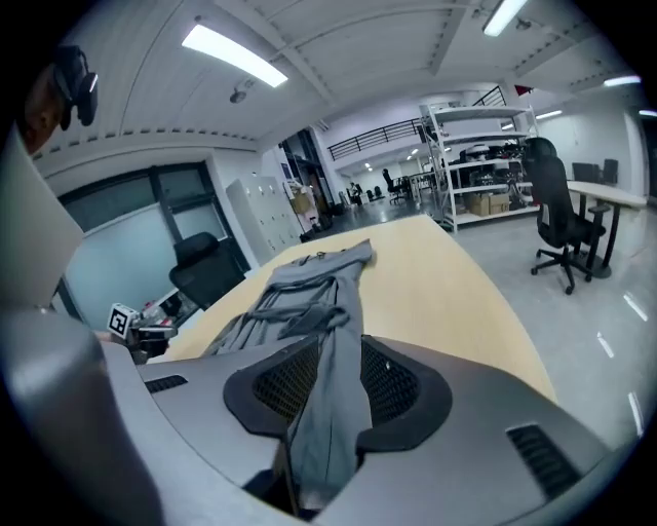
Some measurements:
* **front-most of the surface at (390, 277), the surface at (227, 229):** surface at (390, 277)
* **depth to the surface at (355, 271) (centimeters):** 44
* **the surface at (299, 214) vs the surface at (468, 267) nearer camera:** surface at (468, 267)
* **the surface at (433, 345) to the surface at (299, 214) dist (centimeters):** 413
* **estimated 3D distance, the surface at (468, 267) to the surface at (390, 277) (centimeters):** 19
